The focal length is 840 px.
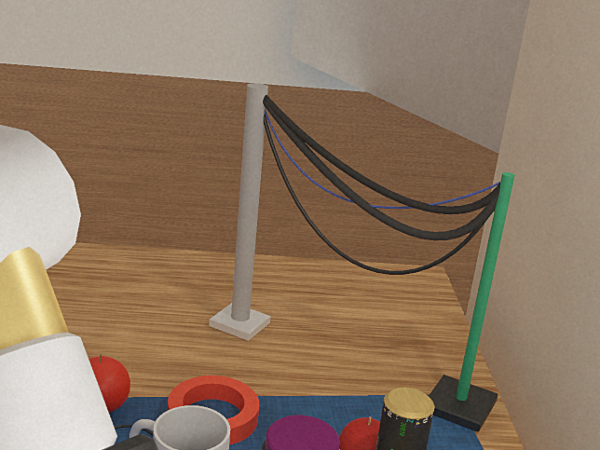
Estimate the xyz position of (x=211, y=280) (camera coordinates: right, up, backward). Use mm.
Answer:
(-144, -91, -1370)

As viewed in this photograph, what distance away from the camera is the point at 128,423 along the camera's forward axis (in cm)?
101.0

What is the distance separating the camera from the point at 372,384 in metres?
1.14

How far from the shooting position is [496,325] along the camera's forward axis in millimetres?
1380

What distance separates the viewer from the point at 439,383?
1.13 m

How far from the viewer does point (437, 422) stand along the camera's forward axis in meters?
1.07

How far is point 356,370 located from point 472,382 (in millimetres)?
163

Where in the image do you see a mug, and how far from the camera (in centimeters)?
(195, 437), 91.8 centimeters

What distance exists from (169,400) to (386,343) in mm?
366

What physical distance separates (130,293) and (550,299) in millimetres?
626

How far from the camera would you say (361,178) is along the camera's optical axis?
3.497ft

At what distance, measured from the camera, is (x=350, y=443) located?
94.7 cm

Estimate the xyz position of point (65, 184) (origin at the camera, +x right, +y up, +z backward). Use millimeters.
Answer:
(-118, 21, -421)

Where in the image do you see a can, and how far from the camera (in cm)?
[402, 441], 87.1 cm

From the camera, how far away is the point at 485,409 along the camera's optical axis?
1.08 m

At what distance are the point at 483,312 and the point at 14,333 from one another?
76.2 centimetres
